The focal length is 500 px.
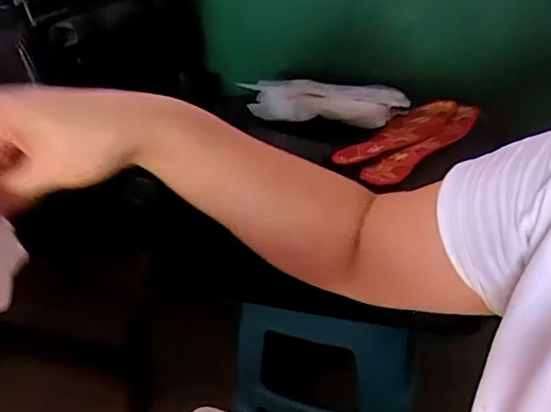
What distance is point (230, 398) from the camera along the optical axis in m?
1.058

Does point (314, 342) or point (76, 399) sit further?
point (76, 399)

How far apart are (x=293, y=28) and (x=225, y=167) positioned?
0.756m

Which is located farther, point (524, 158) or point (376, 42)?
point (376, 42)

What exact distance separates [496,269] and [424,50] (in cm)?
90.0

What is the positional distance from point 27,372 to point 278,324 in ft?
1.678

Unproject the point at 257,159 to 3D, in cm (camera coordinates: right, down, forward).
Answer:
(-1.4, -3.5, 37.1)

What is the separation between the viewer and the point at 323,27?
3.392ft

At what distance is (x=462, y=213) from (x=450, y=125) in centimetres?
46.9

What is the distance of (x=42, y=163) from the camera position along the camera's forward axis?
307 mm

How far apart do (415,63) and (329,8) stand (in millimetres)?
282

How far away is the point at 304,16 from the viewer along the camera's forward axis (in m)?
0.987

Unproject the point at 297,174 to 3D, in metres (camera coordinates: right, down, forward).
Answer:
(0.017, -0.025, 0.391)

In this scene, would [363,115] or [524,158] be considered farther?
[363,115]

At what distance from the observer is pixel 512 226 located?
28.5cm

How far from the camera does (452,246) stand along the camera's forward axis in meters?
0.321

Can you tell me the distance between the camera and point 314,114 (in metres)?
0.766

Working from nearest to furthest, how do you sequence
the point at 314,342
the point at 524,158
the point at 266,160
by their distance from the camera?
the point at 524,158
the point at 266,160
the point at 314,342

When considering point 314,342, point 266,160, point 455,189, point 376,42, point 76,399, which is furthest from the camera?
point 376,42

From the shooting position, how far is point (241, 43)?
3.425ft

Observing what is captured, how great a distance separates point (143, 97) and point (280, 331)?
58.8 cm

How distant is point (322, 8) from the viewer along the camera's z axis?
97.1 cm

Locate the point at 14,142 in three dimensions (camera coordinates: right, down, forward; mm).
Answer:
(-157, -38, 301)
